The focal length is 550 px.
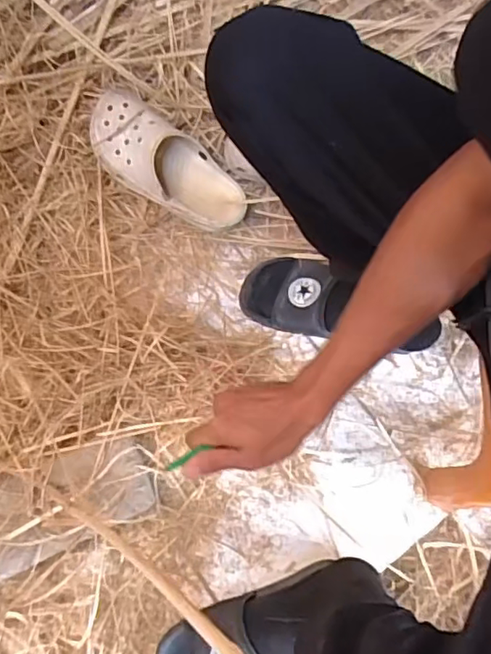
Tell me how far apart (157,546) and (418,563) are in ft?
1.104

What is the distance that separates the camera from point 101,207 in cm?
78.9

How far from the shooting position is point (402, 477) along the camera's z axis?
75.5cm

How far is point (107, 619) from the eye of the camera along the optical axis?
2.334 ft

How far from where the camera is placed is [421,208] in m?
0.386

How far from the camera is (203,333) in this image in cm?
76.4

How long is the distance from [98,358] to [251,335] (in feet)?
0.698

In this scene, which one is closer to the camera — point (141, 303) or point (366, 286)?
point (366, 286)

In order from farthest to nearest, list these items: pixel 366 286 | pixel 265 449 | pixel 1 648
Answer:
pixel 1 648, pixel 265 449, pixel 366 286

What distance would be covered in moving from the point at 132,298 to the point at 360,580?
45.8 centimetres

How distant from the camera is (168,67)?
2.602ft

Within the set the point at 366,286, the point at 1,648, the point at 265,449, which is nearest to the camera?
the point at 366,286

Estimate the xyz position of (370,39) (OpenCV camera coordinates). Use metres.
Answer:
(0.205, -0.470, 0.864)

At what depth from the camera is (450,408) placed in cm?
77.0

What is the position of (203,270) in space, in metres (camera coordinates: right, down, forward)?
(-0.063, -0.086, 0.802)

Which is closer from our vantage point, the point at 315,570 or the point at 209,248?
the point at 315,570

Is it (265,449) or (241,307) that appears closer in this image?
(265,449)

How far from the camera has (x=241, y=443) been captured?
498 millimetres

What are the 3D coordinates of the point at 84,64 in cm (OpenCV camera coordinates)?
(-24.1, -39.3, 77.3)

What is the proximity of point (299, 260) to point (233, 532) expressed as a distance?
0.373 m

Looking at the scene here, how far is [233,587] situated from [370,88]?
611mm

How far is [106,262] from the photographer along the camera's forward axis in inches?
30.19

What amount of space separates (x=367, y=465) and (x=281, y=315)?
8.92 inches
